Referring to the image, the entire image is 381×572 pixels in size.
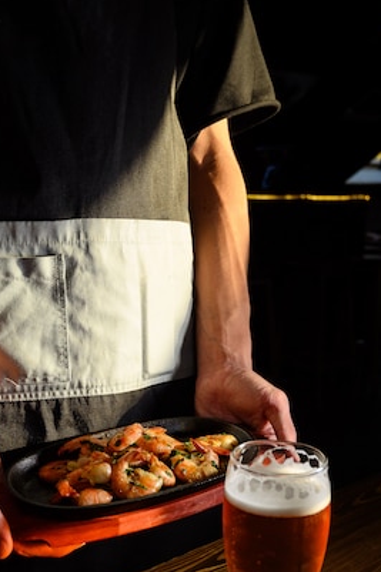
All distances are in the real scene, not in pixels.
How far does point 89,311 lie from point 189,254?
0.94 ft

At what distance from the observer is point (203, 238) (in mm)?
1555

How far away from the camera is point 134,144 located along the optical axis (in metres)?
1.35

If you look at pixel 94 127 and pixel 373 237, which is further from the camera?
pixel 373 237

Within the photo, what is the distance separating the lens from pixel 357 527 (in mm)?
1083

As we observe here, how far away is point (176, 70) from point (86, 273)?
50 cm

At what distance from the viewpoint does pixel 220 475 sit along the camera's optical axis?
3.32 feet

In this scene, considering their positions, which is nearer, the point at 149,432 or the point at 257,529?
the point at 257,529

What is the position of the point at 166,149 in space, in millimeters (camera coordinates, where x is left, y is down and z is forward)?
(48, -271, 1401)

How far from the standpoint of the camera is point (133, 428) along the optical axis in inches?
46.5

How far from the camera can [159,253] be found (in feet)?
4.43

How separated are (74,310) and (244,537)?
2.15 ft

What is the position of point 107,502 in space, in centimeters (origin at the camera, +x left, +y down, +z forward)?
(12, 30, 94)

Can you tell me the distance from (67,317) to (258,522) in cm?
67

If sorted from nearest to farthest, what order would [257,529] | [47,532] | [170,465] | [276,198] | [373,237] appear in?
[257,529] → [47,532] → [170,465] → [276,198] → [373,237]

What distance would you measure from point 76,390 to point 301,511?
0.67m

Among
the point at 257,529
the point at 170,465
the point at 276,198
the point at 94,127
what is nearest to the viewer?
the point at 257,529

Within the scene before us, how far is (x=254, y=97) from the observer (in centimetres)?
155

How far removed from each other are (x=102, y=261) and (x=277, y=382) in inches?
180

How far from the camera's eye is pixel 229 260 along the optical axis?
1520mm

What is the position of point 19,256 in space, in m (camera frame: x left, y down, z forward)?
(0.30, -0.05, 1.23)

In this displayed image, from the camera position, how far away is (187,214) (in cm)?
148

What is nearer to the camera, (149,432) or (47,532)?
(47,532)
